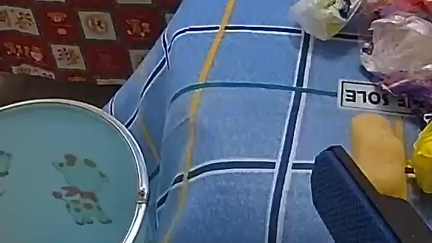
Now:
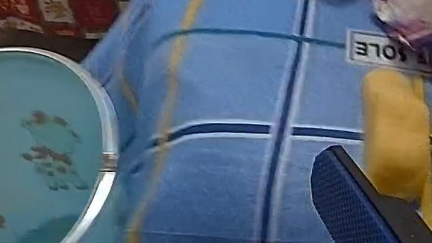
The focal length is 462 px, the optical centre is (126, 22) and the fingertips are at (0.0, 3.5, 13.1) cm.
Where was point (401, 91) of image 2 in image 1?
[382, 130]
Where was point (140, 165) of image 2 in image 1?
[165, 197]
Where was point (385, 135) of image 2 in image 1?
[366, 166]
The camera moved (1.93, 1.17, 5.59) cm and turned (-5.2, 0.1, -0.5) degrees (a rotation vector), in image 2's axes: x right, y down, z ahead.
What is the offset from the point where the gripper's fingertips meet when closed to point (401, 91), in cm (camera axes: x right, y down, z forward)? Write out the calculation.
Match in image 1: (382, 130)
Lens distortion: large, but it mostly cancels out here
With the camera's turn undone = (382, 130) rotated by (5.2, -0.1, 0.5) degrees = (376, 89)
Shift in x = 376 - 401 = -25 px
Pixels from centre = 376 - 126 = 250 px
Depth = (focal length * move right - pixels from centre * move ahead) / shift = (462 * 1.93 - 250 * 5.59) / (-25) = (891.66 - 1397.5) / (-25) = -505.84 / (-25) = 20.2 cm
Right of the camera: about 13.9 cm
Down from the camera: about 3.5 cm
Offset = (right, down, depth) - fingertips = (13.9, 3.5, 20.2) - (0.0, 3.5, 13.1) = (13.9, 0.0, 7.1) cm
Is that point where the fingertips would close? no
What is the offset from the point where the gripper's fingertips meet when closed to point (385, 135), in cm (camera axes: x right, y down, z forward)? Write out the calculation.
Match in image 1: (366, 166)
Lens distortion: too large to triangulate
Estimated depth: about 18.0 cm
Right of the camera: about 11.7 cm
Down from the camera: about 5.1 cm
Offset = (right, down, depth) - fingertips = (11.7, 5.1, 18.0) - (0.0, 3.5, 13.1) = (11.7, 1.6, 4.9) cm
Is that point where the fingertips would close? no
